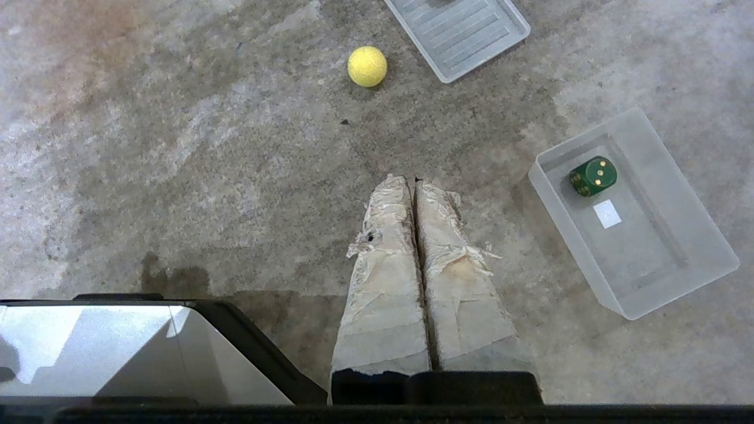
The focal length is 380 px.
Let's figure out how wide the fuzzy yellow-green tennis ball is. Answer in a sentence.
The estimated width of the fuzzy yellow-green tennis ball is 0.064 m.
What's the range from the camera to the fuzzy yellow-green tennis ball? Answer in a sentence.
From the viewpoint of this photo, the fuzzy yellow-green tennis ball is 0.617 m away.
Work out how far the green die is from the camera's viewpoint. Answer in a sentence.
The z-distance from the camera to the green die is 0.570 m.
